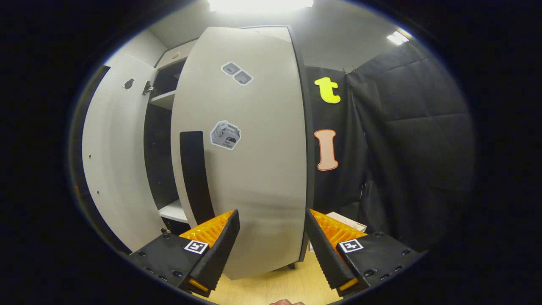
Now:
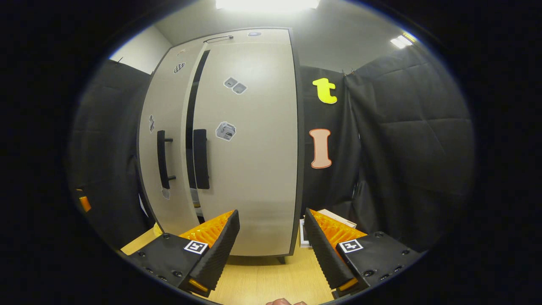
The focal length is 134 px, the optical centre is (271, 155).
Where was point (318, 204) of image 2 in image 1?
[325, 207]
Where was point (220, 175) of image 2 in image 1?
[224, 195]
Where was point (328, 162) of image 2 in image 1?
[335, 164]
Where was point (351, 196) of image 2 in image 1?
[359, 197]
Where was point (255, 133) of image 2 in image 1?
[270, 136]
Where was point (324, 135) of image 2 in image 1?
[330, 136]
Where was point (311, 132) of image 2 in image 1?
[315, 133]
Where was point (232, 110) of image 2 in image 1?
[236, 104]
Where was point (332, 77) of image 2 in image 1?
[334, 76]
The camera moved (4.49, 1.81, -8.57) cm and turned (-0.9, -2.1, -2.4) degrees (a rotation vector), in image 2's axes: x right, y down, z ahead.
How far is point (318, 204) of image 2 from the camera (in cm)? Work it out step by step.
In image 1: (325, 207)
Lens distortion: too large to triangulate
Estimated depth ≈ 89.6 cm
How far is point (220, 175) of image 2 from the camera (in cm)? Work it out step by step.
In image 1: (224, 195)
Lens distortion: too large to triangulate
Estimated depth ≈ 30.2 cm
